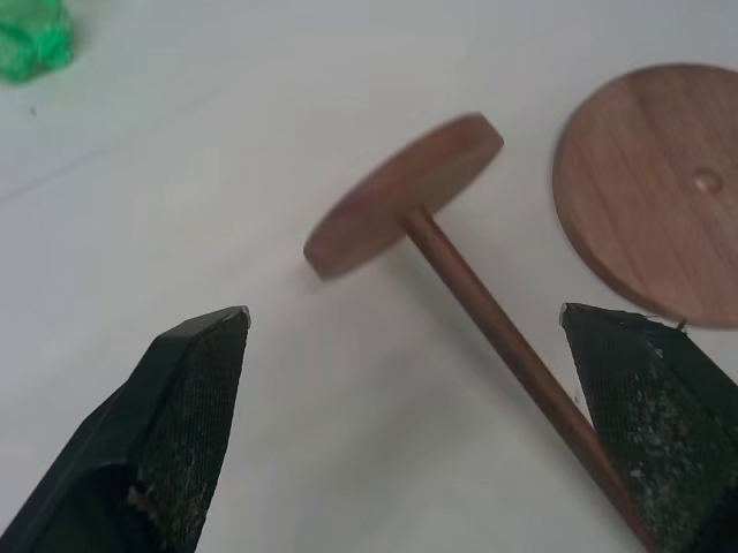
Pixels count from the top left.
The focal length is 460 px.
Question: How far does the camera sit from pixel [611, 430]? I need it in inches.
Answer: Relative to the camera, pixel [611, 430] sits at a depth of 3.2 inches.

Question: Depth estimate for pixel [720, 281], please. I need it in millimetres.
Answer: Pixel [720, 281] appears at a camera distance of 205 millimetres.

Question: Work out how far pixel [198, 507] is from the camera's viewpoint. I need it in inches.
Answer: The distance from the camera to pixel [198, 507] is 2.9 inches.

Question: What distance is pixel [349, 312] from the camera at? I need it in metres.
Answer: Looking through the camera, pixel [349, 312] is about 0.210 metres away.

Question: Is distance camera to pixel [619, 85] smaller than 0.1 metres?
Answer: no

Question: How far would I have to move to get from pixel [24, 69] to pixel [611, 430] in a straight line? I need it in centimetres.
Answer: The direct distance between pixel [24, 69] and pixel [611, 430] works out to 34.5 centimetres.

